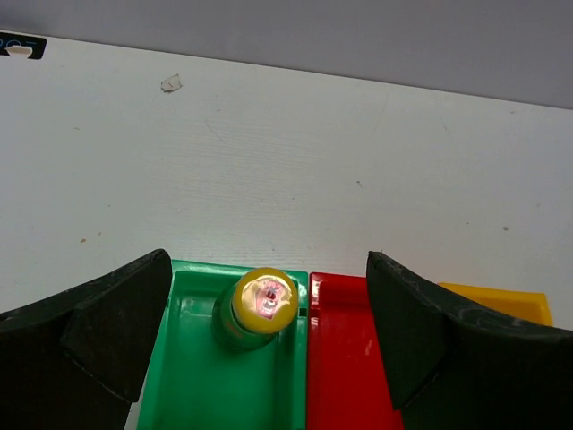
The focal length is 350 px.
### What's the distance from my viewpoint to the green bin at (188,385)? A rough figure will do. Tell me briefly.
The green bin at (188,385) sits about 32 cm away.

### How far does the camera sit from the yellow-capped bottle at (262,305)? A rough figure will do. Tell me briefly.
17 cm from the camera.

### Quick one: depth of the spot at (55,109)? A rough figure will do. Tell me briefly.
Estimated at 40 cm.

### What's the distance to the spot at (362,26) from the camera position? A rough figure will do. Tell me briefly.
Approximately 43 cm.

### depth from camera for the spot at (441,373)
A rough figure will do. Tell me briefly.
Roughly 8 cm from the viewpoint.

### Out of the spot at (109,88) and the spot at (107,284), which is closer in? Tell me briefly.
That's the spot at (107,284).

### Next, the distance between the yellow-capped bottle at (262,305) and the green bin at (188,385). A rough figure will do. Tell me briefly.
Roughly 20 cm.

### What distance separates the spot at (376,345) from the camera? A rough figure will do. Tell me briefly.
It's 37 cm away.

